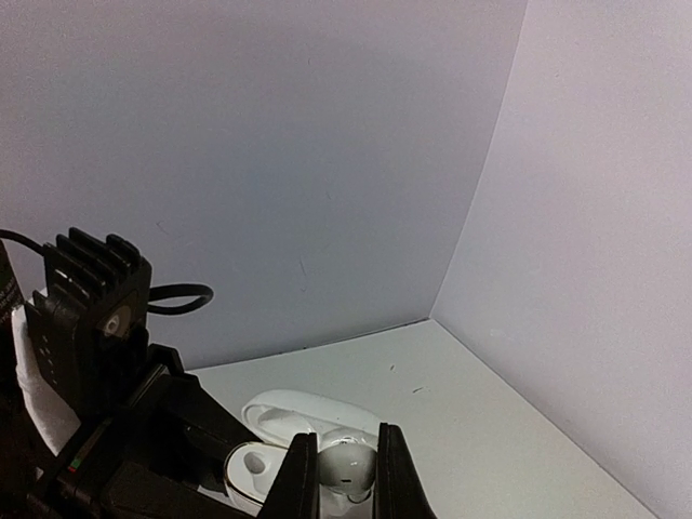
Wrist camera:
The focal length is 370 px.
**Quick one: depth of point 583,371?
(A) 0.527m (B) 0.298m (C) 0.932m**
A

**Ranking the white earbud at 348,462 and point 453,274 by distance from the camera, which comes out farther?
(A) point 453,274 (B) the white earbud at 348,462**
A

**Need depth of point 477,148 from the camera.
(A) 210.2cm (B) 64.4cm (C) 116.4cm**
B

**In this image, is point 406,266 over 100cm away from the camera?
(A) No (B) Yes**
A

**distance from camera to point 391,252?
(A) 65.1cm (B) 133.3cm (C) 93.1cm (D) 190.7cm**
A

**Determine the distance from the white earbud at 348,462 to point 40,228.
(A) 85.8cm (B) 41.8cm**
B

